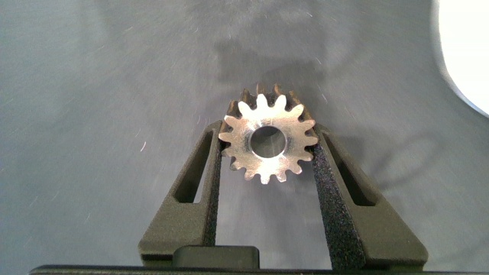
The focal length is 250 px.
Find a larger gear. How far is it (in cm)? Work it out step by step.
Location: (269, 118)
Edges: (234, 112), (298, 159)
Apparent size = sqrt((298 - 234)^2 + (159 - 112)^2) = 79 px
Actual size: about 3.5 cm
Depth = focal length * actual size / apparent size = 250 * 3.5 / 79 = 11.1 cm
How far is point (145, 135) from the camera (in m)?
0.164
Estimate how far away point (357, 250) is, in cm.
6.8
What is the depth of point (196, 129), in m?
0.160
